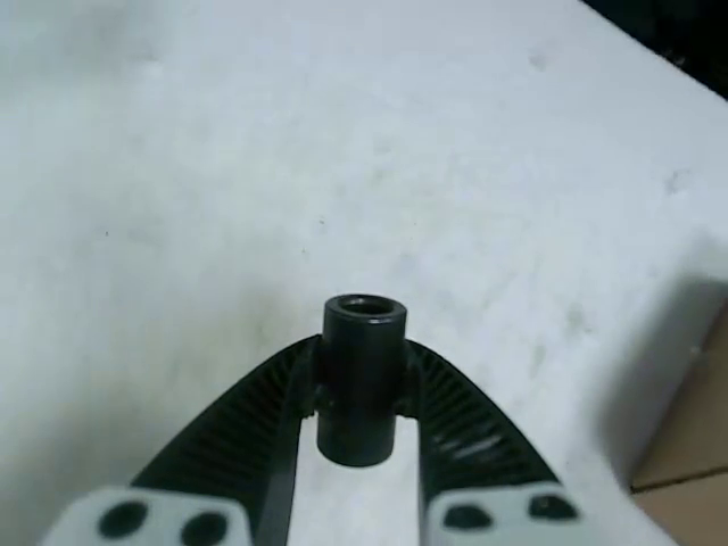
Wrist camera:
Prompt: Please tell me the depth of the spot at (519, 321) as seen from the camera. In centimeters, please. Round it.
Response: 22 cm

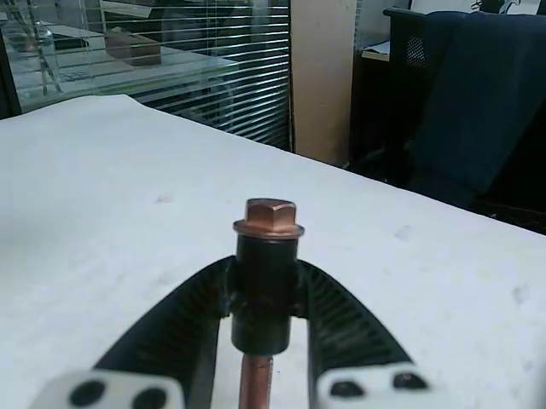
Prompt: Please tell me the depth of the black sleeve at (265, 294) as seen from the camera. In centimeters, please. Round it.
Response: 12 cm

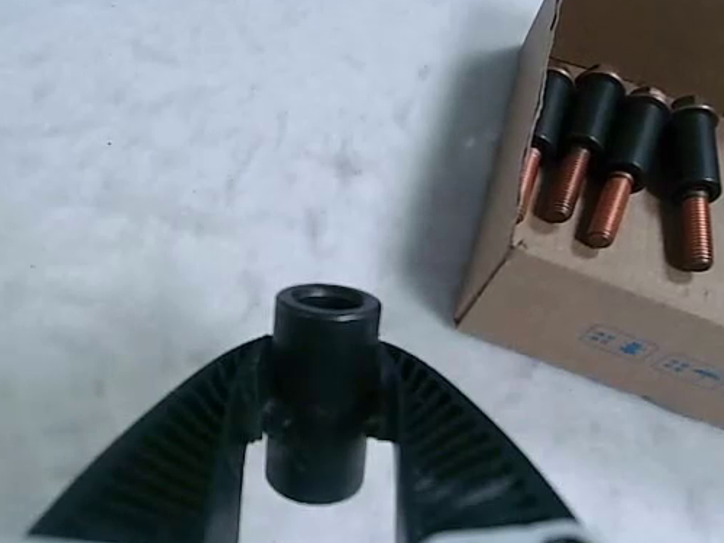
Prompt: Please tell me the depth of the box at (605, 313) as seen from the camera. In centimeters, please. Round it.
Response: 18 cm

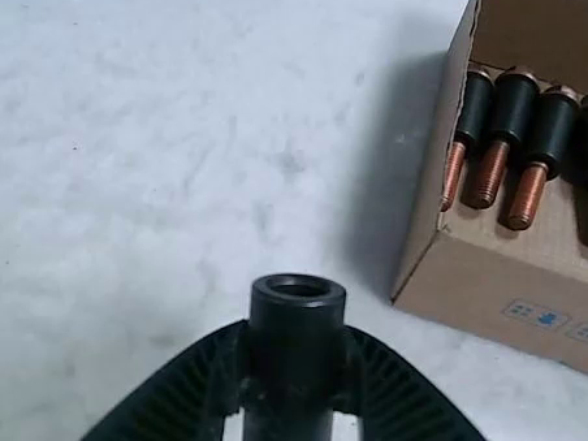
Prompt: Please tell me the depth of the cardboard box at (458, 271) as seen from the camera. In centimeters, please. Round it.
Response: 18 cm

